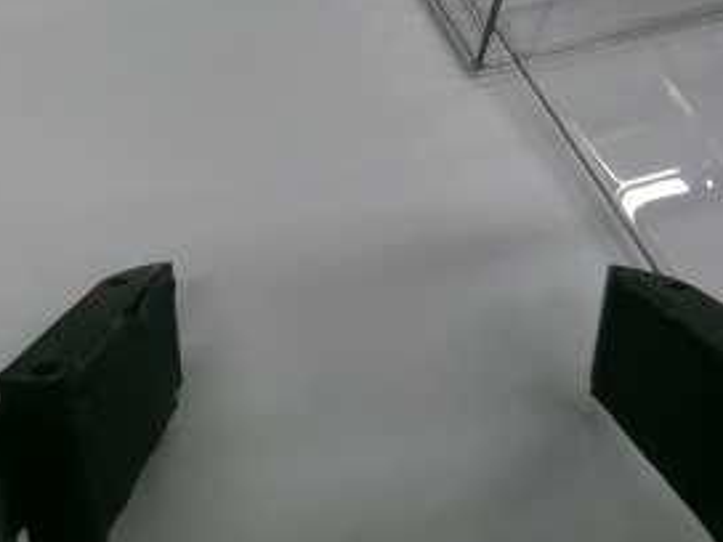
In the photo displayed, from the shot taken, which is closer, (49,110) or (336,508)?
(336,508)

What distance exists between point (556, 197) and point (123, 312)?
0.099 m

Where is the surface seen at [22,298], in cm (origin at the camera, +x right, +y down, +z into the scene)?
(-6.9, 0.6, 11.3)

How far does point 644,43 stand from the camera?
0.527ft

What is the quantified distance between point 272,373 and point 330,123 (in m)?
0.064

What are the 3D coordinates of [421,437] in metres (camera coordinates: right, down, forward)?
(0.011, 0.030, 0.106)

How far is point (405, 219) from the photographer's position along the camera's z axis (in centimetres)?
12.8

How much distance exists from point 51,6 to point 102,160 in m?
0.058

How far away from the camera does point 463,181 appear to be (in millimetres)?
134

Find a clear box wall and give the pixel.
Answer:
(684,147)

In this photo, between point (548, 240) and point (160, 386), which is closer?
point (160, 386)

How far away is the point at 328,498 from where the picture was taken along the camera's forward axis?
10.0 centimetres

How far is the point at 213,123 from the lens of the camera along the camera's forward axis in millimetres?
137

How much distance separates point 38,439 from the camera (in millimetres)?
60

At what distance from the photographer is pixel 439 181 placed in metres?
0.134

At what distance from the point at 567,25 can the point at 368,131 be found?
2.73 inches

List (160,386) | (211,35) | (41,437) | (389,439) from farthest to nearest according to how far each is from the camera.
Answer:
(211,35), (389,439), (160,386), (41,437)

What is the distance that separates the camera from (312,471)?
10.2 centimetres
